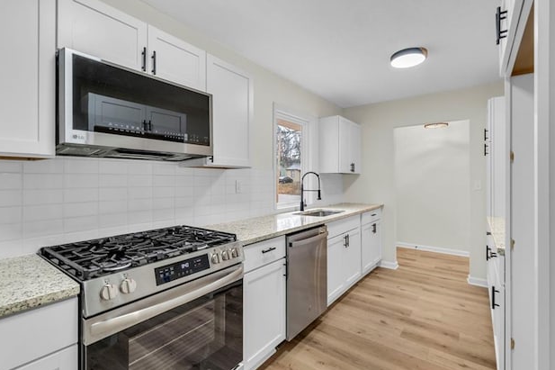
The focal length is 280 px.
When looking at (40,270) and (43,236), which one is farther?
(43,236)

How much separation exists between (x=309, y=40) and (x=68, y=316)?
236cm

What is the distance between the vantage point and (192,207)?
7.03ft

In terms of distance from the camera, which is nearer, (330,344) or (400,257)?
(330,344)

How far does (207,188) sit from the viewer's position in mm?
2259

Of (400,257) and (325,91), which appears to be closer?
(325,91)

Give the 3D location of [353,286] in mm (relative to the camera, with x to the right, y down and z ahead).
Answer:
(900, 1209, 3307)

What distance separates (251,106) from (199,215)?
960mm

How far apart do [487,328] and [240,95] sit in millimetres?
2834

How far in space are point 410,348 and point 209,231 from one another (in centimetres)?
175

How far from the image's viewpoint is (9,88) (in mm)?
1074

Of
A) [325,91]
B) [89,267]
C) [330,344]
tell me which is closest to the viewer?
[89,267]

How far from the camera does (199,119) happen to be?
1.73m

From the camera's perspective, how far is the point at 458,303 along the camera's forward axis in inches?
112

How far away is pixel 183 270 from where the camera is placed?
1297 mm

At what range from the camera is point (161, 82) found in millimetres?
1530

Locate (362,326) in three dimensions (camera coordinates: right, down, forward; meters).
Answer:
(0.74, 1.23, 2.42)

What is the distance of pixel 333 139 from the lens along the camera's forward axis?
3.70 meters

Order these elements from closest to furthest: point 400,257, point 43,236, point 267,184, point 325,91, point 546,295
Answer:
1. point 546,295
2. point 43,236
3. point 267,184
4. point 325,91
5. point 400,257

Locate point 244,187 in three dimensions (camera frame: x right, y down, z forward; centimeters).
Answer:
(-31, 2, 261)

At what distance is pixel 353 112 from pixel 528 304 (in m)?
3.53

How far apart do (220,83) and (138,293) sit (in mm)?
1433

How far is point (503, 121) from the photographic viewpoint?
2299 mm
